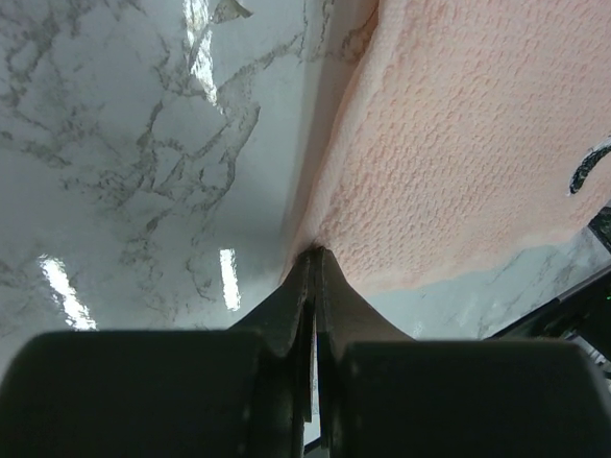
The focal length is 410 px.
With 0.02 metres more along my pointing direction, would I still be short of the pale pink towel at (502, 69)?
yes
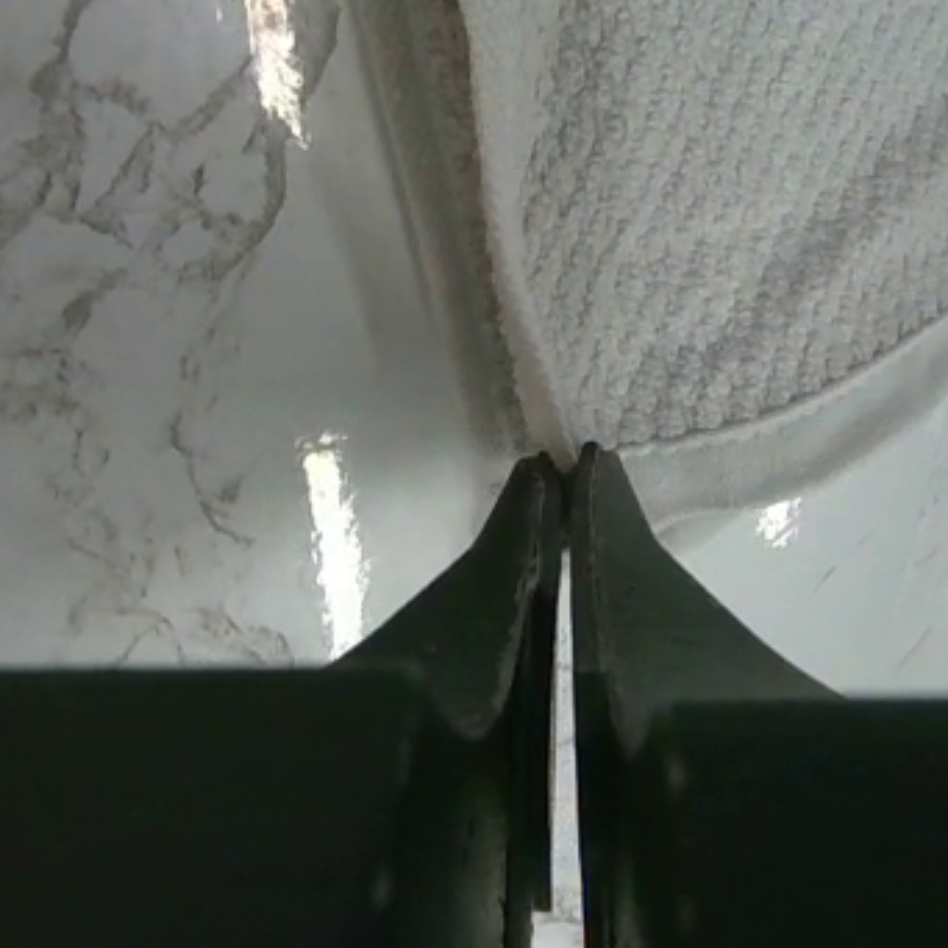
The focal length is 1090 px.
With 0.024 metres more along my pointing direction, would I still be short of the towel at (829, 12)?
yes
